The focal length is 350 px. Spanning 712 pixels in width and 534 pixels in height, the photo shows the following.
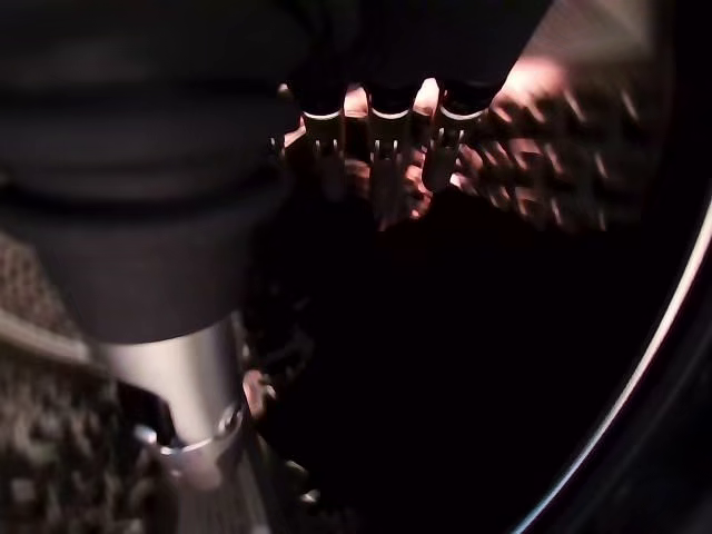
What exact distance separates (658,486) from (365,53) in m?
0.155

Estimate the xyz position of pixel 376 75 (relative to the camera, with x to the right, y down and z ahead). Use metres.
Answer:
(0.007, -0.042, 0.070)

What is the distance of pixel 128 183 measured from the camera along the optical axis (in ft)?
0.161

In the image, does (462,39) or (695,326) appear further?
(695,326)

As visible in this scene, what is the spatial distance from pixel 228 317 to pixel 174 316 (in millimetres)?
12

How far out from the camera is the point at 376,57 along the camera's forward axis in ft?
0.213

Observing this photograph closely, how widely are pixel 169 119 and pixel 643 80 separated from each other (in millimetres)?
147

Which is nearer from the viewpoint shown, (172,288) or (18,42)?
(18,42)

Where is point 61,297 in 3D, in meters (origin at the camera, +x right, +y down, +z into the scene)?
(-0.048, 0.002, 0.061)

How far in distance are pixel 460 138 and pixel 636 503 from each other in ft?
0.450

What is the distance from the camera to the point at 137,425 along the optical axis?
8.4cm

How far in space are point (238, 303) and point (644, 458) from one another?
14.4cm

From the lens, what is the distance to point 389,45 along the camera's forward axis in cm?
6.3

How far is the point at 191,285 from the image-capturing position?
0.063m

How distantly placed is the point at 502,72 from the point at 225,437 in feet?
0.342

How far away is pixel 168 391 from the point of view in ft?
0.250

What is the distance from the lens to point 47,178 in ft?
0.155

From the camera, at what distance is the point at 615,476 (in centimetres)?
12.6

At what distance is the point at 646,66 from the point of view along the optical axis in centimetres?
11.1

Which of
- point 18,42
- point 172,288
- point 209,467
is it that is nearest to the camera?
point 18,42

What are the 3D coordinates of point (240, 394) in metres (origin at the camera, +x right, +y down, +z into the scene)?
(-0.025, 0.029, 0.091)

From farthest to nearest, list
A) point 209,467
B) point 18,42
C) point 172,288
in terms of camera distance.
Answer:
point 209,467, point 172,288, point 18,42

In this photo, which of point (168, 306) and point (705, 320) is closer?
point (168, 306)
